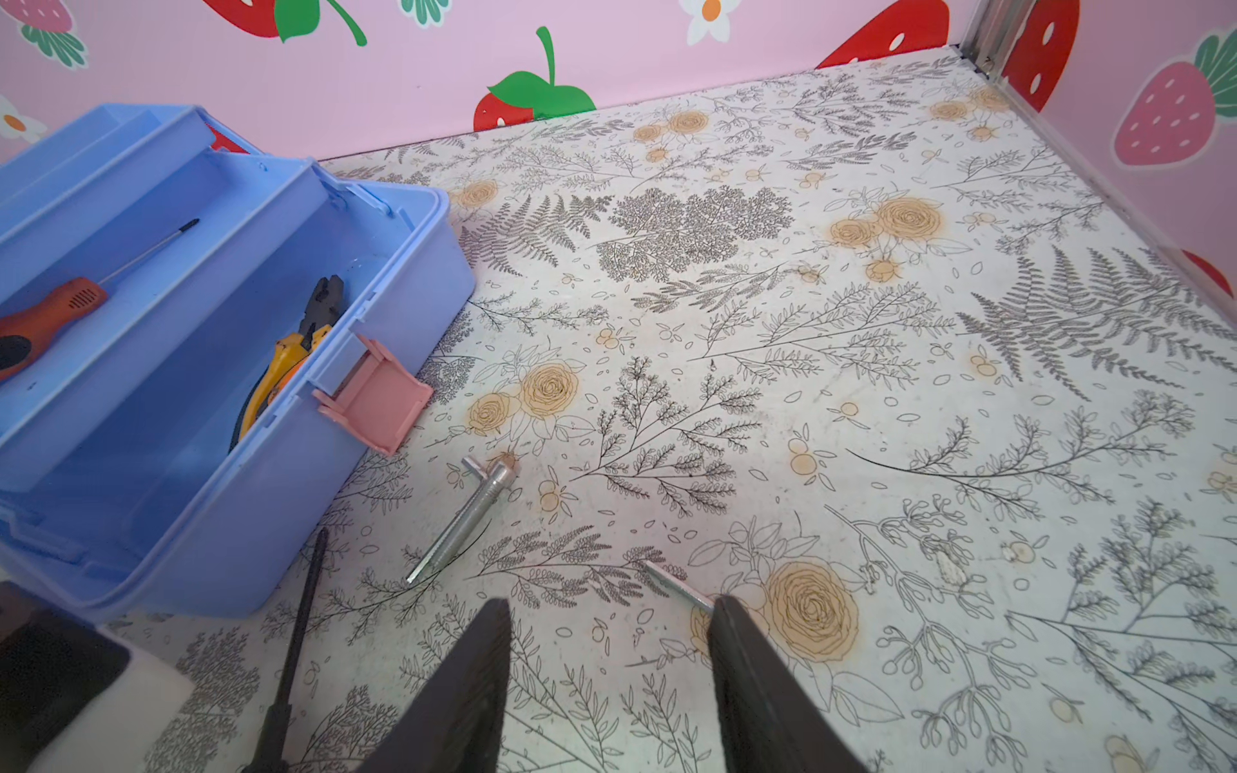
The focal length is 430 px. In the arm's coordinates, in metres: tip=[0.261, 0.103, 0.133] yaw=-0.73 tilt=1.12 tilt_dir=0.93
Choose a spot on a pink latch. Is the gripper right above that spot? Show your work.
Pink latch: pixel (375, 406)
Spot straight below the gripper: (656, 674)
Error right in the picture ≈ -0.159 m
Error up in the picture ≈ 0.129 m
Picture right, in the arm's axes = (cos(yaw), sin(yaw)) = (cos(-0.73), sin(-0.73)) = (0.745, -0.667)
Picture up, in the arm's axes = (-sin(yaw), cos(yaw)) = (0.667, 0.745)
Move = error right × picture right + error up × picture up = -0.159 × (0.745, -0.667) + 0.129 × (0.667, 0.745) = (-0.032, 0.202) m
Goal = tip + move = (0.261, 0.103) + (-0.032, 0.202) = (0.229, 0.305) m
Length of the move = √((-0.032)² + 0.202²) = 0.205 m
Lined up (within 0.02 m)? 0.205 ≥ 0.02, so no
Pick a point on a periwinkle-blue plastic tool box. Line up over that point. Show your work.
Periwinkle-blue plastic tool box: pixel (143, 519)
Spot straight below the gripper: (656, 674)
Error right in the picture ≈ -0.326 m
Error up in the picture ≈ 0.085 m
Picture right, in the arm's axes = (cos(yaw), sin(yaw)) = (cos(-0.73), sin(-0.73)) = (0.745, -0.667)
Picture up, in the arm's axes = (-sin(yaw), cos(yaw)) = (0.667, 0.745)
Move = error right × picture right + error up × picture up = -0.326 × (0.745, -0.667) + 0.085 × (0.667, 0.745) = (-0.186, 0.281) m
Goal = tip + move = (0.261, 0.103) + (-0.186, 0.281) = (0.075, 0.384) m
Length of the move = √((-0.186)² + 0.281²) = 0.337 m
Lined up to begin with (within 0.02 m)? 0.337 ≥ 0.02, so no
